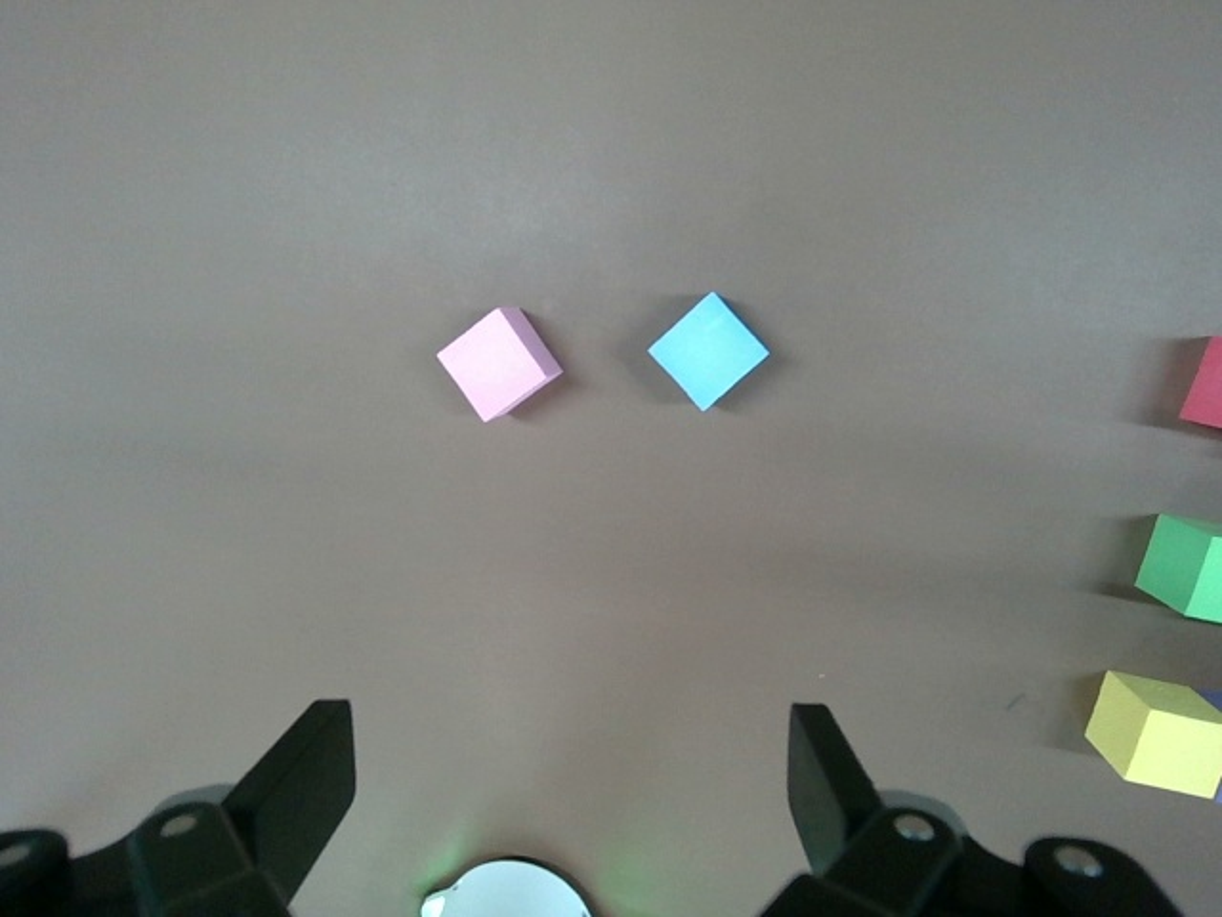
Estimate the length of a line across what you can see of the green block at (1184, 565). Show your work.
Actual size ≈ 6.3 cm
Edge pixels: (1177, 610), (1192, 521)
Size in pixels = √((1192 - 1177)² + (610 - 521)²) = 90 px
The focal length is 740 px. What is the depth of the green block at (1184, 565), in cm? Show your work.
Distance = focal length × actual size / size in pixels = 740 × 6.3 / 90 = 51.8 cm
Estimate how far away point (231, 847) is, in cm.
9.9
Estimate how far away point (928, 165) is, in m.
0.530
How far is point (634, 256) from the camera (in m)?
0.572
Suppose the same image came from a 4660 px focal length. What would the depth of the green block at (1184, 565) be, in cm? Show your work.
Distance = focal length × actual size / size in pixels = 4660 × 6.3 / 90 = 326.2 cm
